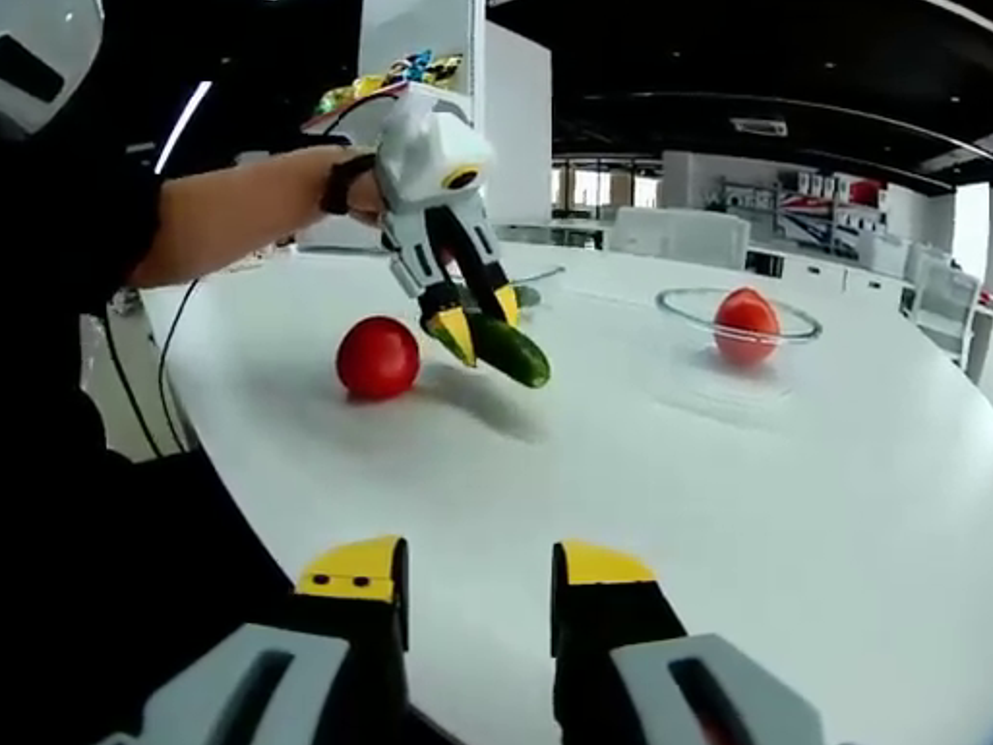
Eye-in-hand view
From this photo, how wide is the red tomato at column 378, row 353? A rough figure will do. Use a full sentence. Side to side, the width of the red tomato at column 378, row 353 is about 7 cm.
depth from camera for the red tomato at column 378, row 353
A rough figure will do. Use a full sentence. From the viewpoint of this photo, the red tomato at column 378, row 353 is 31 cm away.
